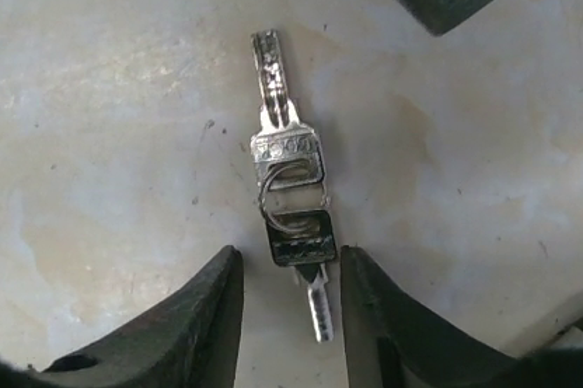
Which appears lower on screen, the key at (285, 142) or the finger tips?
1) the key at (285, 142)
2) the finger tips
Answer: 2)
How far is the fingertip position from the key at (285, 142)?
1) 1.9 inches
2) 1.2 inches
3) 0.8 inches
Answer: 2)
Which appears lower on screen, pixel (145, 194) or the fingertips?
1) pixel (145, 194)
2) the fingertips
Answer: 2)
